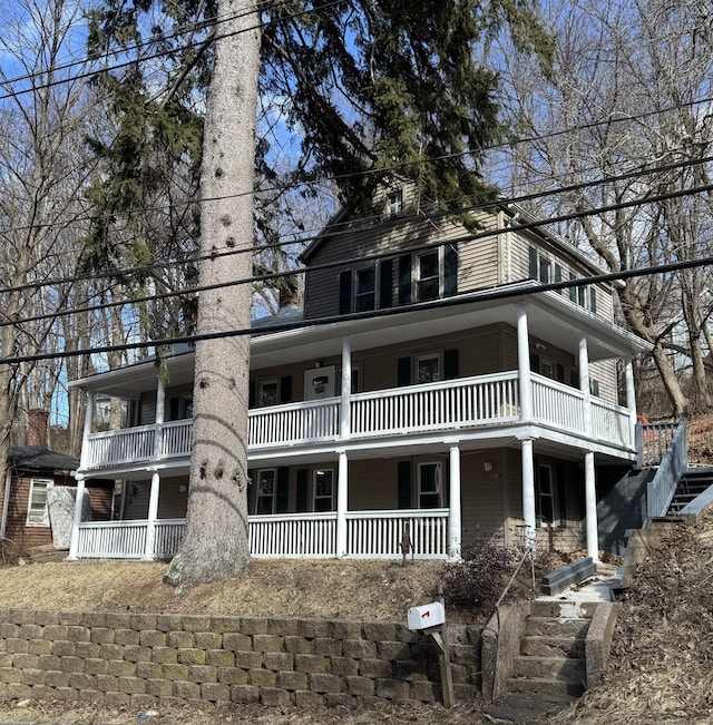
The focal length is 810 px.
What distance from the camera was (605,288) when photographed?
78.9ft

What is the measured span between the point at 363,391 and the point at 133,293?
20.5 ft

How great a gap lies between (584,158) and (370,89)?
8.77 m

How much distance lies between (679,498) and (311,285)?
10.3m

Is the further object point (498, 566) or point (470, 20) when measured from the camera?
point (470, 20)

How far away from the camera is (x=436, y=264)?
62.2 feet

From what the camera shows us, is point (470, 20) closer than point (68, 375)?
Yes

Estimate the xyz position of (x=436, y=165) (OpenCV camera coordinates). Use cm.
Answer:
(153, -379, 1556)

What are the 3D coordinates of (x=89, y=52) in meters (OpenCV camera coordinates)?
(-5.55, -6.45, 16.84)

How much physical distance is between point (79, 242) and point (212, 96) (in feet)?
13.0

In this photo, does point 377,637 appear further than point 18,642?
No

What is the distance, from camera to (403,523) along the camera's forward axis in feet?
47.9

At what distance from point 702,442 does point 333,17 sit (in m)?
14.0

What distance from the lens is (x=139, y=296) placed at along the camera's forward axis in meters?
15.2

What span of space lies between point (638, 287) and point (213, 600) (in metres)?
24.4

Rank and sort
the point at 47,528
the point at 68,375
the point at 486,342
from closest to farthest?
the point at 486,342 → the point at 47,528 → the point at 68,375

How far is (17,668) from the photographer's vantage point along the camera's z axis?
42.8 ft

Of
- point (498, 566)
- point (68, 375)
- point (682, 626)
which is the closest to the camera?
point (682, 626)

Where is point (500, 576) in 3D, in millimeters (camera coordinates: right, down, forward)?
(1893, 2807, 10617)

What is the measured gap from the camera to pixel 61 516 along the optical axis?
2659cm

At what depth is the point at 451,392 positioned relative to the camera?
15914 millimetres

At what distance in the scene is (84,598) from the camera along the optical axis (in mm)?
14406

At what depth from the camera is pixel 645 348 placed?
1920 cm
